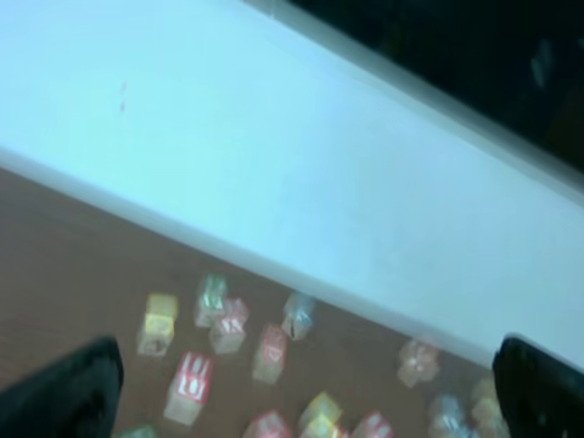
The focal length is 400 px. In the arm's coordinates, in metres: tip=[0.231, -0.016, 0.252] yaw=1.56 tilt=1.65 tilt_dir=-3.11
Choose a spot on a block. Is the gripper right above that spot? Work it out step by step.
Block: at (189, 388)
Spot straight below the gripper: below the image
Gap right in the image ≈ 0.006 m
Gap up in the image ≈ 0.209 m
Image right, in the arm's axes = (cos(yaw), sin(yaw)) = (cos(1.56), sin(1.56)) = (0.011, 1.000)
Image up, in the arm's axes = (-sin(yaw), cos(yaw)) = (-1.000, 0.011)
Move = gap right × image right + gap up × image up = 0.006 × (0.011, 1.000) + 0.209 × (-1.000, 0.011) = (-0.209, 0.008) m
Target = tip + move = (0.231, -0.016) + (-0.209, 0.008) = (0.022, -0.008) m
Distance to move = √((-0.209)² + 0.008²) = 0.209 m
Lined up (within 0.02 m)? 0.209 ≥ 0.02, so no
